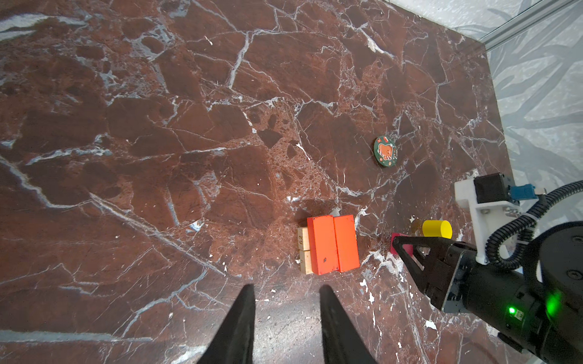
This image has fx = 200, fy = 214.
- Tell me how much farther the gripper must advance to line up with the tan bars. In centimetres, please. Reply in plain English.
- The forward distance from the fingertips along the gripper's axis to the tan bars is 12.1 cm.
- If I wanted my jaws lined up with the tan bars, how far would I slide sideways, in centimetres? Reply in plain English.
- Lining my fingers up with the tan bars takes a sideways move of 1.9 cm to the right.
